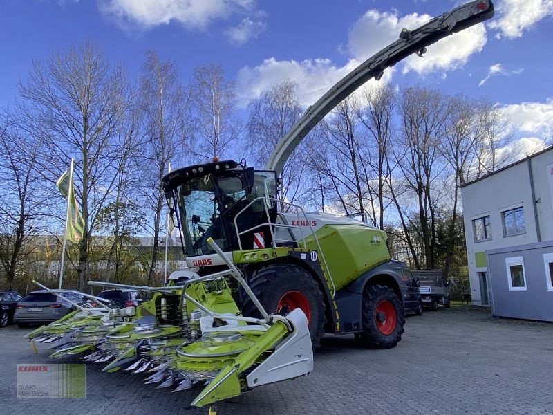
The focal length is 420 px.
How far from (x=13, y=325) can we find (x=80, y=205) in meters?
6.31

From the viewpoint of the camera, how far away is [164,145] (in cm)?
2353

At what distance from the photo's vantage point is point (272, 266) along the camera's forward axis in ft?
22.7

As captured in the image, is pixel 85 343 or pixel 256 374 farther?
pixel 85 343

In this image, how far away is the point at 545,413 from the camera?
183 inches

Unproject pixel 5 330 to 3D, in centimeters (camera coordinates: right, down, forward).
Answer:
(-968, 438, 1488)

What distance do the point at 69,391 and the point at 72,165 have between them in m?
9.57

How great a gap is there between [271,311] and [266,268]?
2.31 feet

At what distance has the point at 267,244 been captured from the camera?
762cm

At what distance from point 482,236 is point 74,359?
22.5m

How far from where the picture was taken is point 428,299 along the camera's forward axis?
22.6 m

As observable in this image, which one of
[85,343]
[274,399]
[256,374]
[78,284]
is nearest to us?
[256,374]

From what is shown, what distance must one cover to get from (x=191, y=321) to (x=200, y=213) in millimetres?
2850

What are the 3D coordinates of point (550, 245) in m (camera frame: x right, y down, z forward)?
(9.29, 1.28, 14.13)

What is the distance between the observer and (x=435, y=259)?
36.8m

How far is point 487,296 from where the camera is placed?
23109 millimetres

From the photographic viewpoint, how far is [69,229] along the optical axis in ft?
44.4

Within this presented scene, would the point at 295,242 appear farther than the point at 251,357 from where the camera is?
Yes

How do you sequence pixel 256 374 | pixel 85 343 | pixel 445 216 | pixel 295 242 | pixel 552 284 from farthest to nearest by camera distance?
pixel 445 216
pixel 552 284
pixel 295 242
pixel 85 343
pixel 256 374

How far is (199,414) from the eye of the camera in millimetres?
4723

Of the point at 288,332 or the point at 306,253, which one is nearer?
the point at 288,332

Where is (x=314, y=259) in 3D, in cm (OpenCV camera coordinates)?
(69, 95, 759)

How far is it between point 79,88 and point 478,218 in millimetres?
22819
